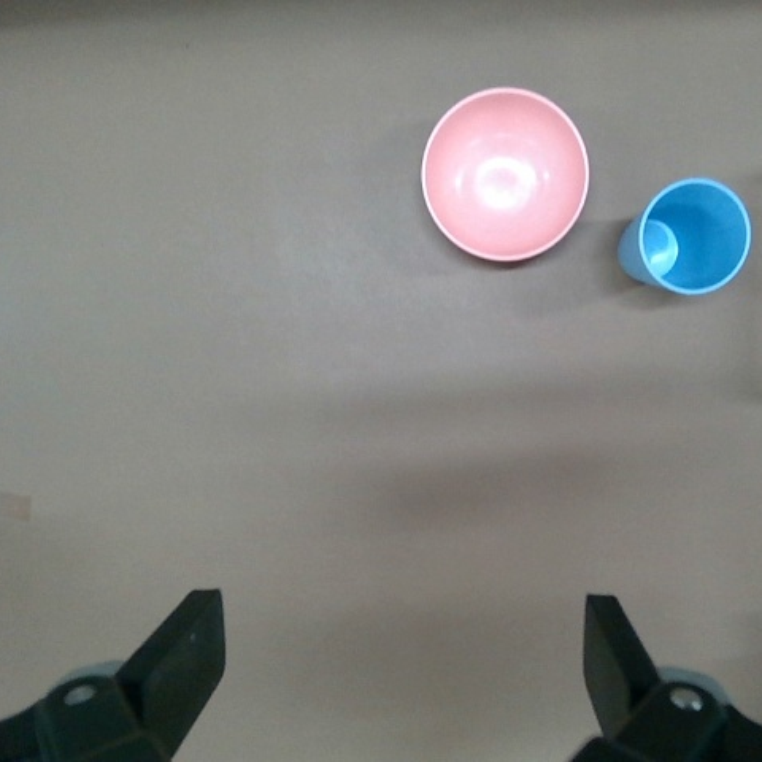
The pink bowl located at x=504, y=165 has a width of 0.135 metres.
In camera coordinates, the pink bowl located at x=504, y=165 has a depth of 0.533 metres.
